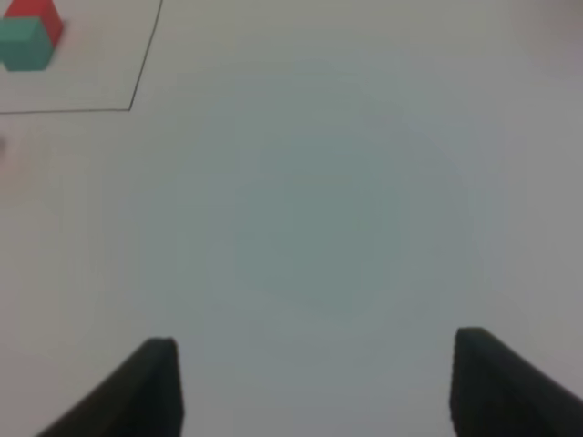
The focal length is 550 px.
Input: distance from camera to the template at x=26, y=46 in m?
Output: 0.564 metres
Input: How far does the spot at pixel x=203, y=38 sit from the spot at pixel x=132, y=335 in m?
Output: 0.354 metres
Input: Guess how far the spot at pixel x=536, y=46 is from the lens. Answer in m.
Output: 0.584 metres
